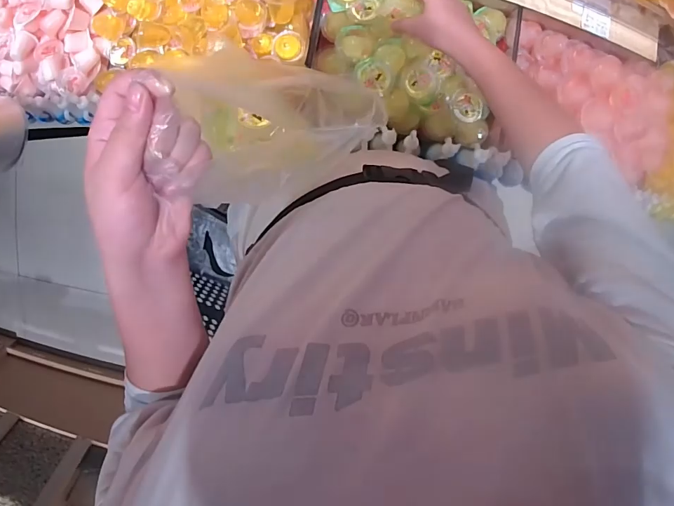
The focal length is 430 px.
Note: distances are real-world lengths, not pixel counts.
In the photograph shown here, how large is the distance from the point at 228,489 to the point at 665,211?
809 mm

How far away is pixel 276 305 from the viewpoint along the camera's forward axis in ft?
0.923

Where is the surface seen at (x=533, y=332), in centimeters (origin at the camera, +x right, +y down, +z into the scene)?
(11.1, 4.6, 22.6)

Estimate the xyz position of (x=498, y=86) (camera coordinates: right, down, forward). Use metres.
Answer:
(0.175, -0.182, 0.424)

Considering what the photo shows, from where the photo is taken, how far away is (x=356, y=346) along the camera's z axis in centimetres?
24.8

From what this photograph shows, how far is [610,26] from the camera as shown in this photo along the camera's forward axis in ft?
1.787

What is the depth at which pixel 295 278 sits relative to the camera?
0.990 ft

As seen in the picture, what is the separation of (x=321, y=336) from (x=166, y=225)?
126 millimetres

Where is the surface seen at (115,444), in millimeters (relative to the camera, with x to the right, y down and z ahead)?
(-188, 161, 304)

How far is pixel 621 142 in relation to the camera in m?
0.532

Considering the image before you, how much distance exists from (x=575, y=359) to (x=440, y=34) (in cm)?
42.2

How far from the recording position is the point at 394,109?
569mm

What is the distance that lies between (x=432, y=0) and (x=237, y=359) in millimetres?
477

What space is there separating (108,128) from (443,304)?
23.3 cm

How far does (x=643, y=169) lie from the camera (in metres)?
0.566

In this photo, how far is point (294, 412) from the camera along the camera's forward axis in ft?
0.721

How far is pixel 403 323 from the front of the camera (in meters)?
0.262

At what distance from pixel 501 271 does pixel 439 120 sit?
400mm
